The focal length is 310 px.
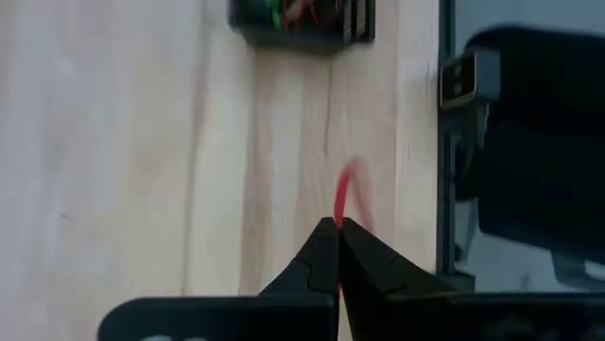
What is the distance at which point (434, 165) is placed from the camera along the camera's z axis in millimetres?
297

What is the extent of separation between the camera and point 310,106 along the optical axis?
0.279 meters

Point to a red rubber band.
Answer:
[349,189]

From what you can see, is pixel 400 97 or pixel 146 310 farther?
pixel 400 97

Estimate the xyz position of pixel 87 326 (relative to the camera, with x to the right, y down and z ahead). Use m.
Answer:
(-0.166, 0.116, 0.231)

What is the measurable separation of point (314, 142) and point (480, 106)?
14.5 centimetres

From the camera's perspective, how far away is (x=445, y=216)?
295 mm

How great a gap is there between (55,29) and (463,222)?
0.398m

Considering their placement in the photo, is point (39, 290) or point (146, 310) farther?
point (39, 290)

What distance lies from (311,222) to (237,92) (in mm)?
131

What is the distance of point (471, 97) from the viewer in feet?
0.852

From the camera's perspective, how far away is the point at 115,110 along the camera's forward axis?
248 mm

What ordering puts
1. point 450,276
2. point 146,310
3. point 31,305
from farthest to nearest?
1. point 450,276
2. point 31,305
3. point 146,310

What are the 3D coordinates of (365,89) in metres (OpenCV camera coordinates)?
(0.057, -0.080, 0.290)

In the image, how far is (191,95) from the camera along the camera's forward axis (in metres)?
0.261

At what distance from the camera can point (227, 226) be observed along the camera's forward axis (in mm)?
257

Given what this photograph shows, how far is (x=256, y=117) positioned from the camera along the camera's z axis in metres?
0.269

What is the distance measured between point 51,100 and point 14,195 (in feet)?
0.254
